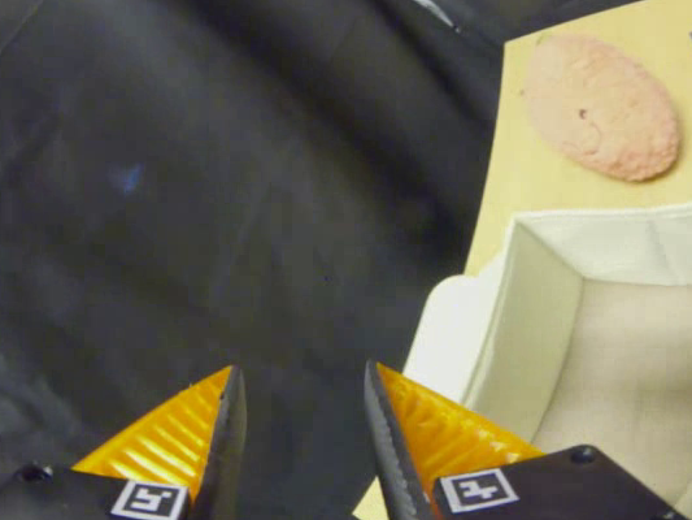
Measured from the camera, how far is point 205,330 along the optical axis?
1.681ft

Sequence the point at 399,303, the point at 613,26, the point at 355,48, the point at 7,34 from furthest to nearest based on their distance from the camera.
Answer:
the point at 399,303 → the point at 355,48 → the point at 613,26 → the point at 7,34

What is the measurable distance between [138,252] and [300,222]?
0.217 meters

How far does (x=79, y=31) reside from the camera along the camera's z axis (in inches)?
14.53

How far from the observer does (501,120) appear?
60.6cm

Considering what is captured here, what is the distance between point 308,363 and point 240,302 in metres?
0.149

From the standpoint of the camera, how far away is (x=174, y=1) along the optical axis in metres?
0.425

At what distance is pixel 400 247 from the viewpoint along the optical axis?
2.153 feet

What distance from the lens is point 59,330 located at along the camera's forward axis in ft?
1.322

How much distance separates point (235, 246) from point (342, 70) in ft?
1.075

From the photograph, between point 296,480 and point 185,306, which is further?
point 296,480

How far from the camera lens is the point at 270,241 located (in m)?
0.547

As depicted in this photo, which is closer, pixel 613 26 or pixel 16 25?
pixel 16 25

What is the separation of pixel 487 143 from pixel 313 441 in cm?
65.1

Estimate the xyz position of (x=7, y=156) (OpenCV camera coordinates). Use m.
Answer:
(-0.377, -0.120, 0.352)

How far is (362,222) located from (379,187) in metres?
0.066

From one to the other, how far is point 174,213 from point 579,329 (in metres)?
0.465

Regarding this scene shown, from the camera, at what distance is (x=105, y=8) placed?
379 mm

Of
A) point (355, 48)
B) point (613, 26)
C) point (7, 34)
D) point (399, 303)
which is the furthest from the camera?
point (399, 303)

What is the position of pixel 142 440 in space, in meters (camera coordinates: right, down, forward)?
(-0.049, 0.054, 0.090)

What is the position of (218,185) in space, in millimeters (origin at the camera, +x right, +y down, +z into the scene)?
(-157, -104, 501)

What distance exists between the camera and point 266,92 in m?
0.512
